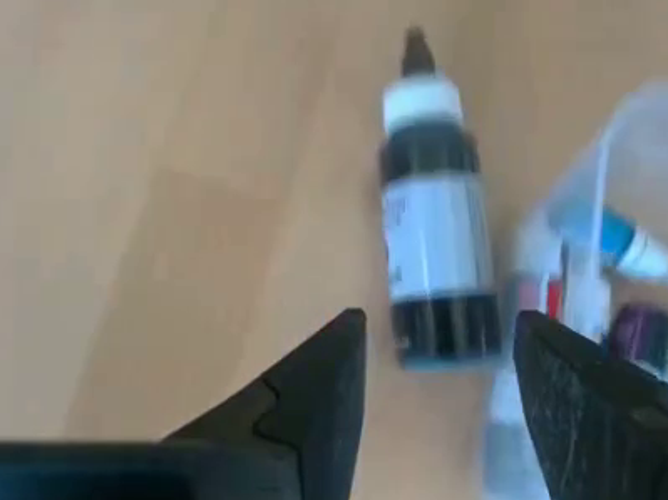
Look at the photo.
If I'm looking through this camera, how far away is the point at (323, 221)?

Approx. 7.7 inches.

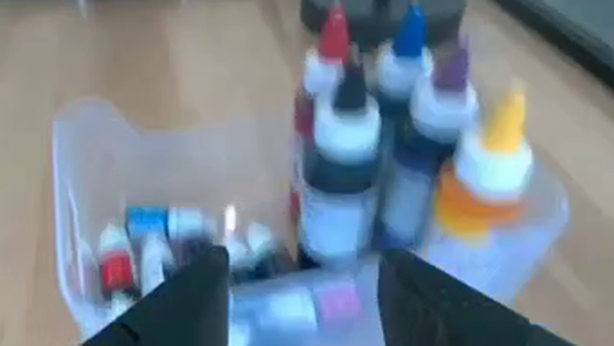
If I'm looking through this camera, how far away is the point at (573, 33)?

Approx. 20.8 inches.

